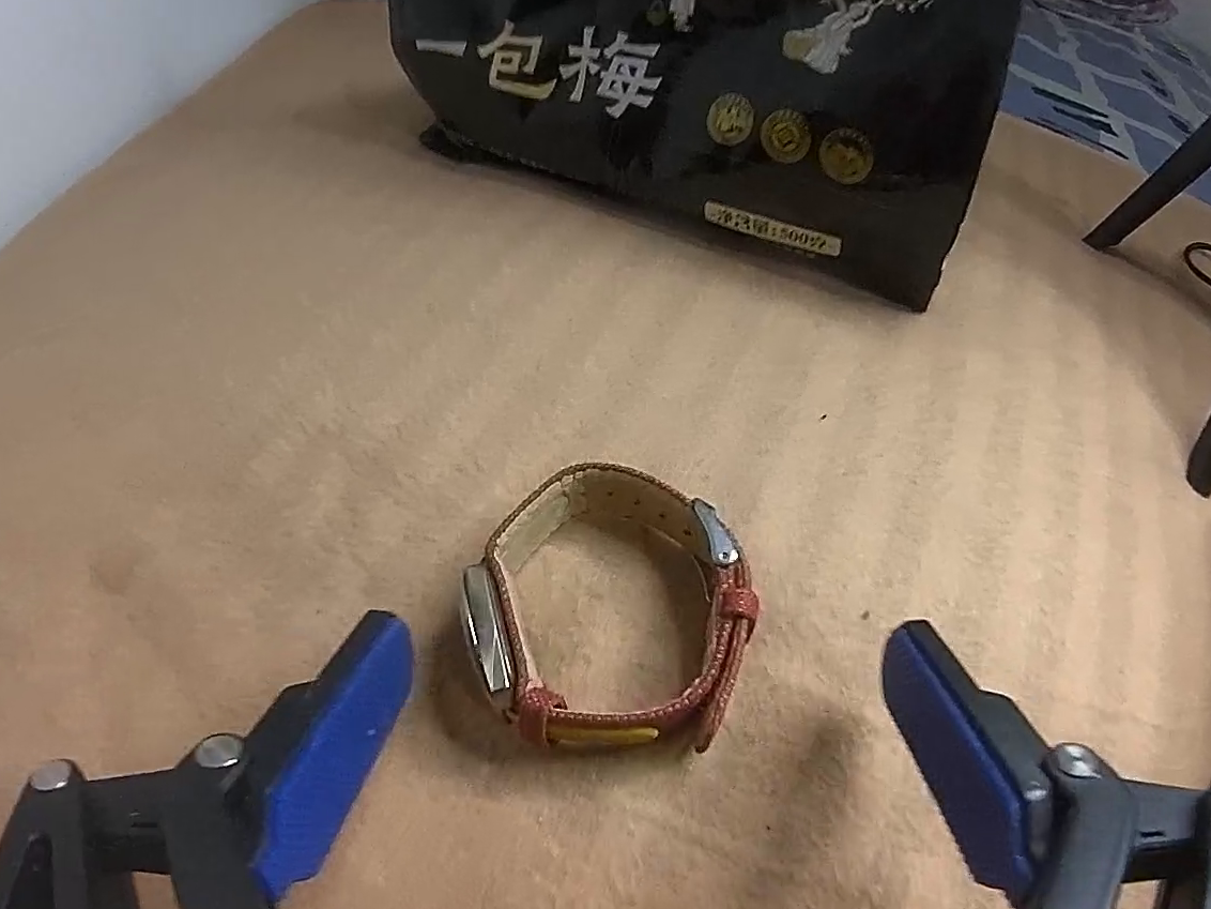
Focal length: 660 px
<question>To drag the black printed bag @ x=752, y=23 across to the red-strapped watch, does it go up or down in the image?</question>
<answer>down</answer>
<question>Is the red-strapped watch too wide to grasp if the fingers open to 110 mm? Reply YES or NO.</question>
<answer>NO</answer>
